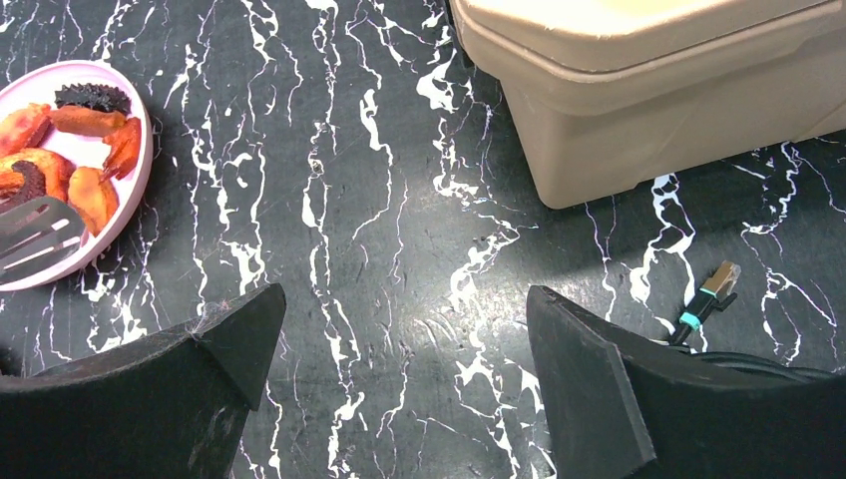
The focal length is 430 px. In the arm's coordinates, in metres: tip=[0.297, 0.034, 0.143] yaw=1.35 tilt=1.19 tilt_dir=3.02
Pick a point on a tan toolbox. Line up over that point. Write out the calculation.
Tan toolbox: at (656, 85)
Going straight down, the gripper lands at: (457, 332)
Error right in the picture ≈ 0.081 m
Error up in the picture ≈ 0.049 m
Picture right, in the arm's axes = (cos(yaw), sin(yaw)) = (cos(1.35), sin(1.35)) = (0.219, 0.976)
Picture up, in the arm's axes = (-sin(yaw), cos(yaw)) = (-0.976, 0.219)
Move = error right · picture right + error up · picture up = 0.081 · (0.219, 0.976) + 0.049 · (-0.976, 0.219) = (-0.030, 0.090) m
New position = tip + move = (0.297, 0.034) + (-0.030, 0.090) = (0.267, 0.124) m
Distance to move = √((-0.030)² + 0.090²) = 0.095 m
Already lined up (within 0.02 m)? 0.095 ≥ 0.02, so no
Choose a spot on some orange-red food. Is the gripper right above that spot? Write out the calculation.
Orange-red food: at (78, 120)
Going straight down, the gripper lands at: (457, 332)
Error right in the picture ≈ -0.295 m
Error up in the picture ≈ 0.173 m
Picture right, in the arm's axes = (cos(yaw), sin(yaw)) = (cos(1.35), sin(1.35)) = (0.219, 0.976)
Picture up, in the arm's axes = (-sin(yaw), cos(yaw)) = (-0.976, 0.219)
Move = error right · picture right + error up · picture up = -0.295 · (0.219, 0.976) + 0.173 · (-0.976, 0.219) = (-0.233, -0.250) m
New position = tip + move = (0.297, 0.034) + (-0.233, -0.250) = (0.064, -0.216) m
Distance to move = √((-0.233)² + (-0.250)²) = 0.342 m
Lined up (within 0.02 m)? 0.342 ≥ 0.02, so no
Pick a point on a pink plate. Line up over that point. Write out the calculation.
Pink plate: at (33, 89)
Going straight down, the gripper lands at: (457, 332)
Error right in the picture ≈ -0.365 m
Error up in the picture ≈ 0.218 m
Picture right, in the arm's axes = (cos(yaw), sin(yaw)) = (cos(1.35), sin(1.35)) = (0.219, 0.976)
Picture up, in the arm's axes = (-sin(yaw), cos(yaw)) = (-0.976, 0.219)
Move = error right · picture right + error up · picture up = -0.365 · (0.219, 0.976) + 0.218 · (-0.976, 0.219) = (-0.293, -0.308) m
New position = tip + move = (0.297, 0.034) + (-0.293, -0.308) = (0.004, -0.274) m
Distance to move = √((-0.293)² + (-0.308)²) = 0.425 m
Already lined up (within 0.02 m)? 0.425 ≥ 0.02, so no
